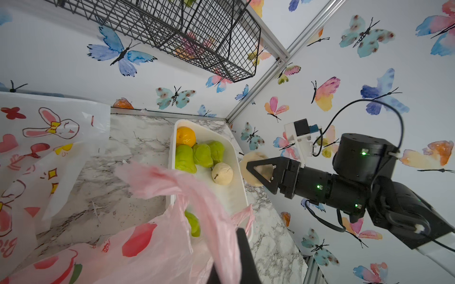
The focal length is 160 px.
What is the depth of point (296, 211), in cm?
73.6
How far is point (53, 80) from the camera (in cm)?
34.3
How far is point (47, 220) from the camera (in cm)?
25.7
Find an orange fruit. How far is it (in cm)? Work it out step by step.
Location: (185, 133)
Endpoints: (176, 136), (195, 137)
Size in pixels = √((195 - 176)² + (137 - 136)²) = 19 px
Physical size ≈ 5.7 cm
Depth = focal length × physical size / size in pixels = 160 × 5.7 / 19 = 48.0 cm
